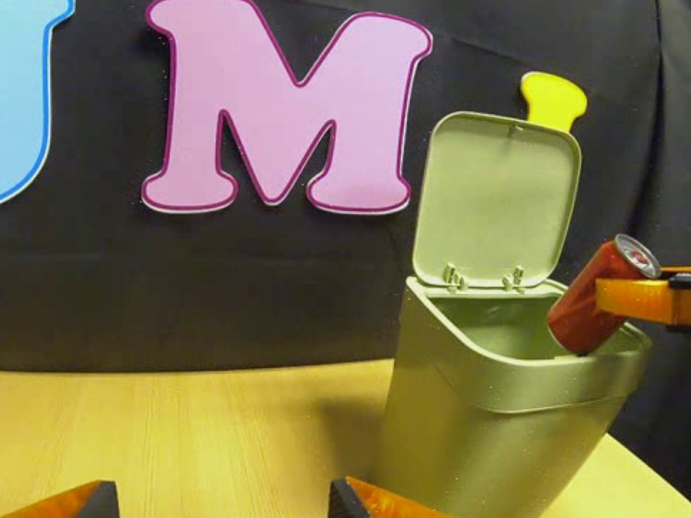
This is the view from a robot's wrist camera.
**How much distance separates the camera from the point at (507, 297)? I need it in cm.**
50.4 cm.

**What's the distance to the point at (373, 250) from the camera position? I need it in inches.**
25.8 in.

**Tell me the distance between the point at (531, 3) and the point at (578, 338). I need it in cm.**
59.3 cm.

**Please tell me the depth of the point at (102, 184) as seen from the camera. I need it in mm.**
470 mm.

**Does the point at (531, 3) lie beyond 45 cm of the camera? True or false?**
True.

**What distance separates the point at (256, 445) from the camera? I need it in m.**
0.537 m.

